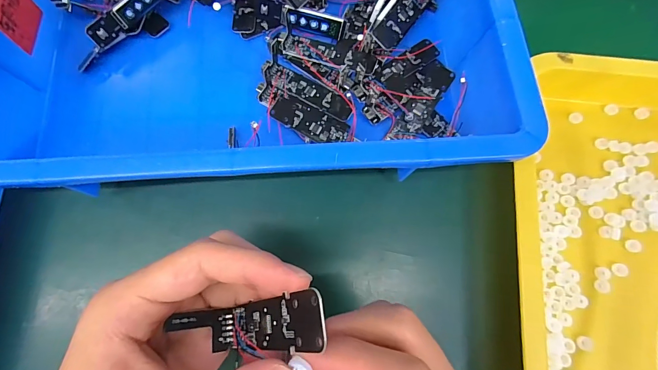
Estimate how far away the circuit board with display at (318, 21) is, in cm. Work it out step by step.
Edge pixels: (285, 14), (342, 30)
True size ≈ 4.9 cm
Size in the image = √((342 − 285)² + (30 − 14)²) = 59 px
Focal length ≈ 350 px
Distance = focal length × true size ÷ size in the image = 350 × 4.9 ÷ 59 = 29.1 cm
